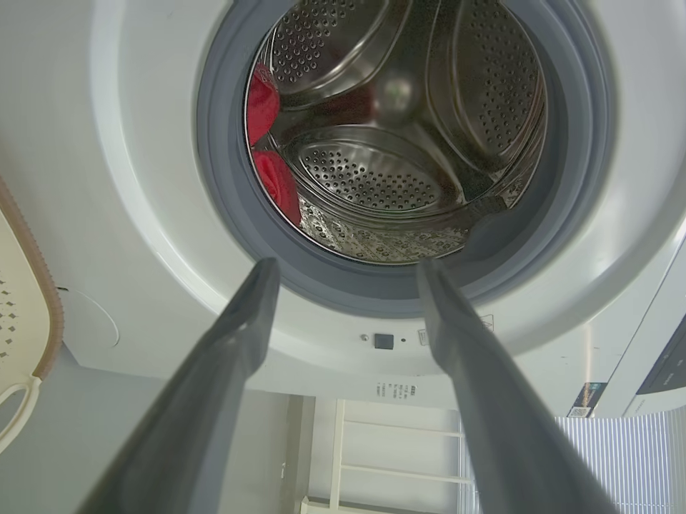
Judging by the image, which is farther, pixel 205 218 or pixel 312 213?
pixel 312 213

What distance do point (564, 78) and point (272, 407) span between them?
4.751ft

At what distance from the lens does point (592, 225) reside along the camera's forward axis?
0.30 meters

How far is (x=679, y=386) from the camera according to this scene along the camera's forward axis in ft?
1.25

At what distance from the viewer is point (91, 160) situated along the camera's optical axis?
32.8cm

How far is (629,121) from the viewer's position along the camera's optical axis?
25.4 centimetres

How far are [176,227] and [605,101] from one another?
40.4 centimetres

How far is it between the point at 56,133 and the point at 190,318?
0.23m

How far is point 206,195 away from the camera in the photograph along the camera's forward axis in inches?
13.91

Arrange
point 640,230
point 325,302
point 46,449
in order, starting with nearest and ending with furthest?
1. point 640,230
2. point 325,302
3. point 46,449

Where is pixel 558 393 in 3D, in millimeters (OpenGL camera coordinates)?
(247, -157, -396)

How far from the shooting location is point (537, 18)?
0.755ft

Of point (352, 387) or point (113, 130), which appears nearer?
point (113, 130)

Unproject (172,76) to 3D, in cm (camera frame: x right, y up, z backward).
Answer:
(-14.4, 15.3, -29.5)

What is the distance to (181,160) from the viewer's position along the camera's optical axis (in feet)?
1.10

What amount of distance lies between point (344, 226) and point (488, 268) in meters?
0.42

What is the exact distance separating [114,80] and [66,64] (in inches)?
1.40

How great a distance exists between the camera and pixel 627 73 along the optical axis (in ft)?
0.78

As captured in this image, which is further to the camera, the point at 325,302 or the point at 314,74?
the point at 314,74

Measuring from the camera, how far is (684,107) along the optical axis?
23.9 cm

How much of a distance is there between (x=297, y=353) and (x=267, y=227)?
157 millimetres

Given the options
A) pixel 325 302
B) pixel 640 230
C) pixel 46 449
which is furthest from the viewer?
pixel 46 449

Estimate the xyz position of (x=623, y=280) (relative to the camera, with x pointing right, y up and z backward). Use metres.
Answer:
(0.256, -0.021, -0.310)
